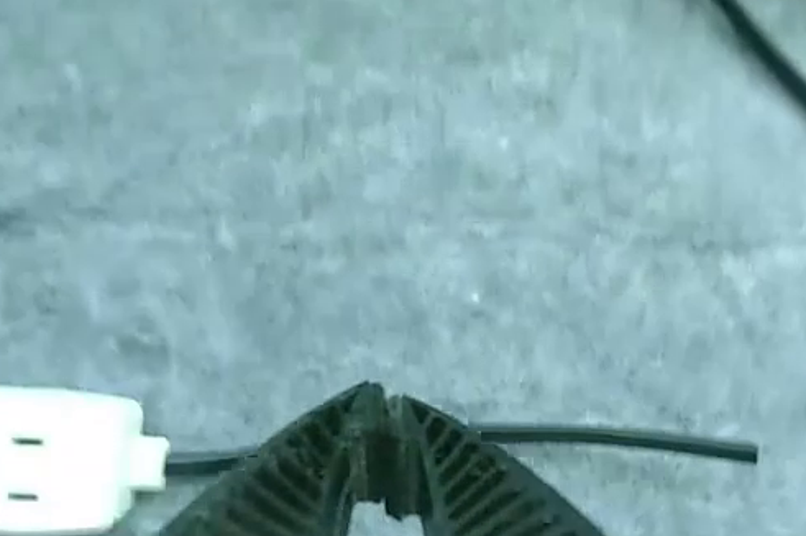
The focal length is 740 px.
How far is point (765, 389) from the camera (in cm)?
18.6
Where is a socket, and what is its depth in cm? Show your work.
Position in the image: (17, 458)
Endpoints: (31, 535), (36, 388)
Span in pixels = √((36 - 31)² + (535 - 388)²) = 147 px
True span ≈ 3.3 cm
Depth = focal length × true span / span in pixels = 740 × 3.3 / 147 = 16.6 cm
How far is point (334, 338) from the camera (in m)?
0.19
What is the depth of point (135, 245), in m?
0.19
